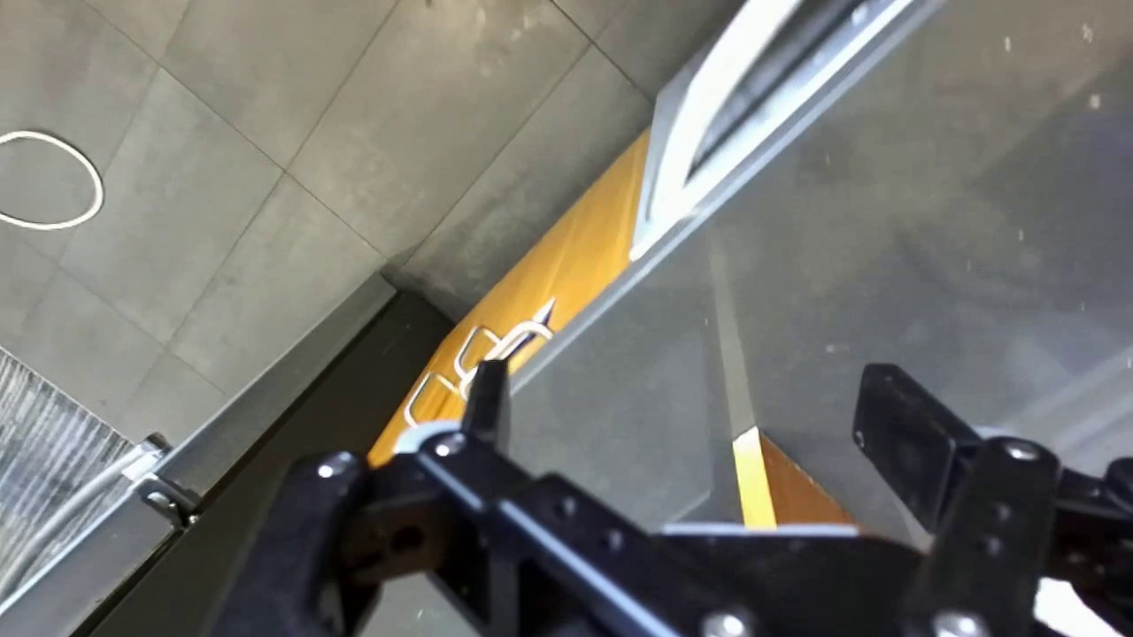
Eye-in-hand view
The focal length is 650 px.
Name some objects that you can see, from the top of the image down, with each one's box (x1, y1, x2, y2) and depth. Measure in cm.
- white cable: [630, 0, 802, 260]; 39.1 cm
- gray striped rug: [0, 349, 131, 578]; 186.0 cm

